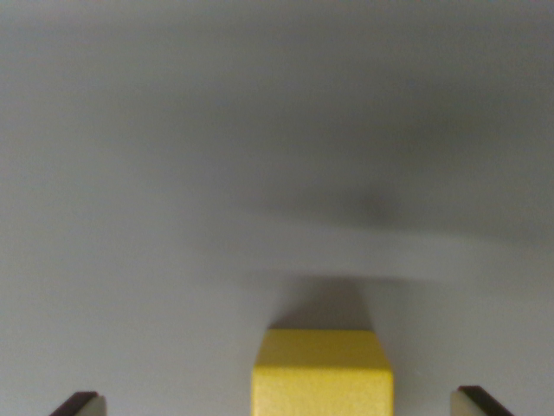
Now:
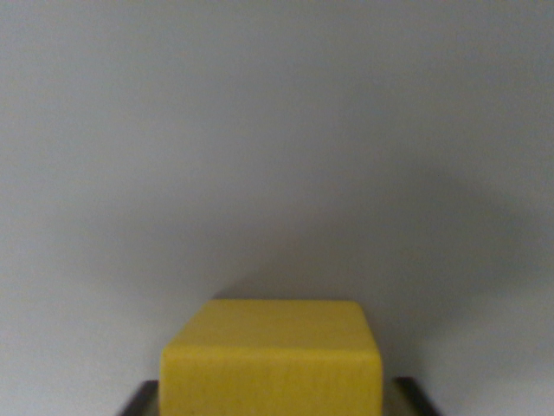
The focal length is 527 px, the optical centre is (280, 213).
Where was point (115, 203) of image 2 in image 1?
[198, 259]
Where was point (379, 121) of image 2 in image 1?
[387, 203]
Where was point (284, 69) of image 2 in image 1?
[320, 166]
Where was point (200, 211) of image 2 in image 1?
[259, 265]
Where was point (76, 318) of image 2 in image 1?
[169, 342]
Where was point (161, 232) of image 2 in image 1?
[231, 280]
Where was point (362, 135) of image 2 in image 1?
[375, 212]
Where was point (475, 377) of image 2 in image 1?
[456, 385]
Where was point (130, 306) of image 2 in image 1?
[208, 333]
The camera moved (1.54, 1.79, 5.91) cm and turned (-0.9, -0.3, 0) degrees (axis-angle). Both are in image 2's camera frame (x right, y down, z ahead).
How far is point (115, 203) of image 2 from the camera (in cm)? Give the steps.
In image 1: (198, 259)
Lens distortion: small
With the camera's turn undone = (198, 259) rotated by (0.9, 0.3, 0) degrees = (201, 251)
Parallax in x = 201 - 115 = 86 px
Pixels from centre = 201 - 280 = -79 px
Depth = (focal length * move right - pixels from centre * move ahead) / parallax = (527 * 1.54 - (-79) * 5.91) / 86 = (811.58 - (-466.89)) / 86 = 1278.47 / 86 = 14.9 cm
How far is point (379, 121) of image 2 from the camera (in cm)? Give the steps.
In image 1: (387, 203)
Lens distortion: small
With the camera's turn undone = (387, 203) rotated by (0.9, 0.3, 0) degrees = (390, 195)
Parallax in y = 195 - 121 = 74 px
Pixels from centre = 195 - 213 = -18 px
Depth = (focal length * move down - pixels from centre * move ahead) / parallax = (527 * 1.79 - (-18) * 5.91) / 74 = (943.33 - (-106.38)) / 74 = 1049.71 / 74 = 14.2 cm
